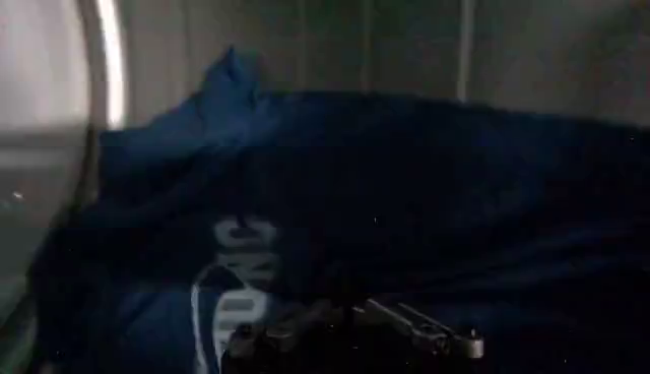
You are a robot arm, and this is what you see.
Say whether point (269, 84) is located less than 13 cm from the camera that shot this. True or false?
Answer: false
